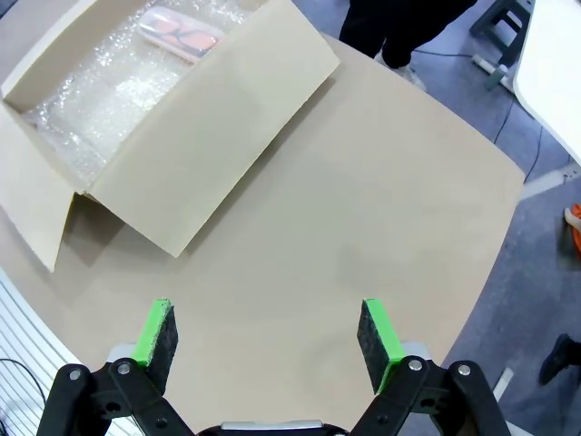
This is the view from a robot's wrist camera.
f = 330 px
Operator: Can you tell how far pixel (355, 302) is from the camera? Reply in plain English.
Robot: Looks like 0.387 m.
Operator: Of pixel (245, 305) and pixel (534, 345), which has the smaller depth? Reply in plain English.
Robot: That would be pixel (245, 305).
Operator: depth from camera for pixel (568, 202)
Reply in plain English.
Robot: Roughly 1.420 m.
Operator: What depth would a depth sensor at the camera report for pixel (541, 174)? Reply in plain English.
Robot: 1.428 m, roughly.
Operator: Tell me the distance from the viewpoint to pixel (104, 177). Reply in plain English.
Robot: Maybe 0.302 m.
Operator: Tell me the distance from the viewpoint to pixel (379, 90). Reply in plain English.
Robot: It's roughly 0.440 m from the lens.
